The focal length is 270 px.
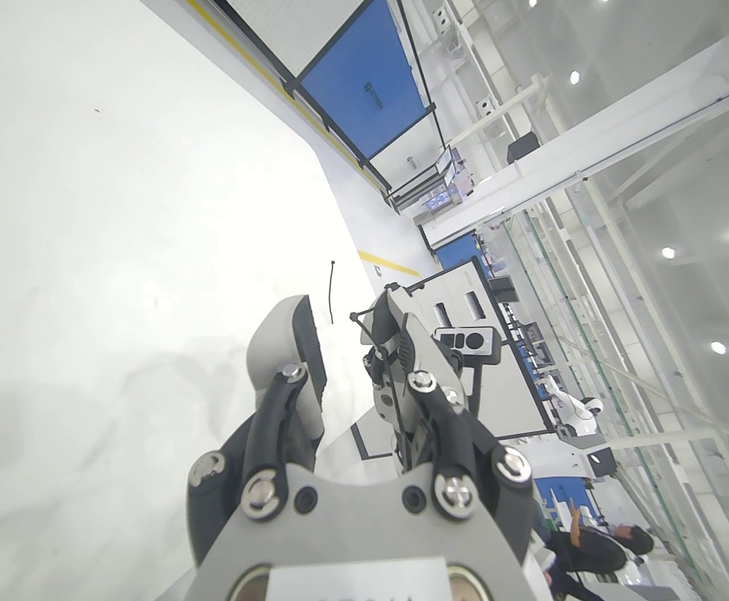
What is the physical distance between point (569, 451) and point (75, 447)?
102.09 inches

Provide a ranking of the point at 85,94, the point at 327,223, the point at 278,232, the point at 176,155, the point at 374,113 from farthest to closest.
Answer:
the point at 374,113 → the point at 327,223 → the point at 278,232 → the point at 176,155 → the point at 85,94

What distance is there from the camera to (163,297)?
203 mm

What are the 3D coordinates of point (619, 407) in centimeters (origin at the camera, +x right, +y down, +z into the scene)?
(389.5, 133.9, 378.7)

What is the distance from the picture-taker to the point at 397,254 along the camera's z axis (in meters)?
2.862

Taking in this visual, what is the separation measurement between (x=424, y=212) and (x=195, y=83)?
4223mm

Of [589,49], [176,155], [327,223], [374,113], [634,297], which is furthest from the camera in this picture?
[634,297]

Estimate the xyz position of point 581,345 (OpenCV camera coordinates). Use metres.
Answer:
(3.482, 0.426, 4.024)

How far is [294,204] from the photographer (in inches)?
16.96

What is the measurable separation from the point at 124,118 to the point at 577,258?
519.2cm

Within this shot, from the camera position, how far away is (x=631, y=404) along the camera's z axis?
3709 millimetres

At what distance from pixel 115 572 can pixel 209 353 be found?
0.447 ft

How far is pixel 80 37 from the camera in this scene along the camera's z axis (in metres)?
0.218

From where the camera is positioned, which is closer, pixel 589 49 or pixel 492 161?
pixel 589 49

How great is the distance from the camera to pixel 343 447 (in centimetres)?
106.8

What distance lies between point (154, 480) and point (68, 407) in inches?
2.50

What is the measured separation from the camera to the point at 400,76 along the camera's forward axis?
7.119 ft

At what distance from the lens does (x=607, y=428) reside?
392.5 centimetres

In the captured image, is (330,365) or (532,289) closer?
(330,365)

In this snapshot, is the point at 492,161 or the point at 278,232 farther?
the point at 492,161

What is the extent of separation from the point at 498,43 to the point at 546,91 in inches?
47.84

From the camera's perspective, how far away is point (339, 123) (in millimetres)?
2428

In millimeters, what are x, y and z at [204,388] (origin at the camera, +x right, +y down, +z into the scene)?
(-123, 56, 202)
